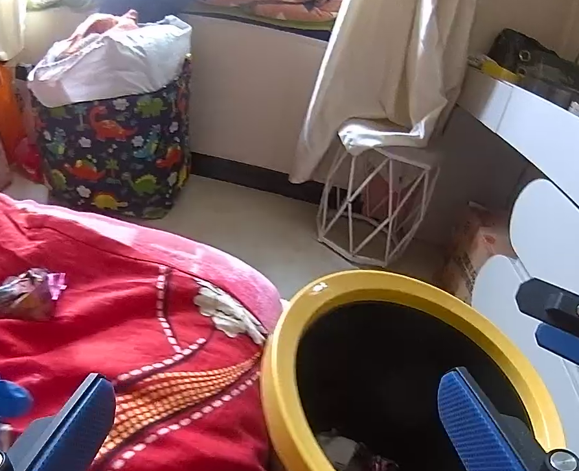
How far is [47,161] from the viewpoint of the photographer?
110.5 centimetres

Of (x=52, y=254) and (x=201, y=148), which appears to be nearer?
(x=52, y=254)

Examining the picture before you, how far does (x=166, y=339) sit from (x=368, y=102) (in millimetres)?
1158

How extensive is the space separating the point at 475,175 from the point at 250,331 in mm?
1322

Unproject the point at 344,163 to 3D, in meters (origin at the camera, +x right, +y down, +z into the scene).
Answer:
(0.184, -0.244, 1.325)

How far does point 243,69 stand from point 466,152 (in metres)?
0.86

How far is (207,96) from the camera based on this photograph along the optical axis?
1.39 m

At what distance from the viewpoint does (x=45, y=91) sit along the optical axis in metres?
0.91

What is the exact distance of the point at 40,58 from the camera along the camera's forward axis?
1293 mm

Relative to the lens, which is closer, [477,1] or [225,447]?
[225,447]

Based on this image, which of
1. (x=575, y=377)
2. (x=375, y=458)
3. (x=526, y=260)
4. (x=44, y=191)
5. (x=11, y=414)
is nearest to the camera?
(x=11, y=414)

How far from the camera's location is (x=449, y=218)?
1.46m

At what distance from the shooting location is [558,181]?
641mm

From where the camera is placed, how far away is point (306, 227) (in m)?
1.45

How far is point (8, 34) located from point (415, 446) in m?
1.81

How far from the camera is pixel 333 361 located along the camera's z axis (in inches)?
14.10

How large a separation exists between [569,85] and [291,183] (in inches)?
43.39

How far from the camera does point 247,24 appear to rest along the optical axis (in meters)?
1.26

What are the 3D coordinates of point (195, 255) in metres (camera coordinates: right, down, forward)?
(-0.090, 0.018, 0.377)

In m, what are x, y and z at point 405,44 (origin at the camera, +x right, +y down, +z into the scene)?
(0.365, -0.600, 1.112)

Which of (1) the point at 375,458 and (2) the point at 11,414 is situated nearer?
(2) the point at 11,414

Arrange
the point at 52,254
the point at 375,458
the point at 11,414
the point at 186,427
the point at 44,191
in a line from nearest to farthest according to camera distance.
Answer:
1. the point at 11,414
2. the point at 186,427
3. the point at 52,254
4. the point at 375,458
5. the point at 44,191

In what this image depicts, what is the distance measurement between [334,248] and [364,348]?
3.271 ft
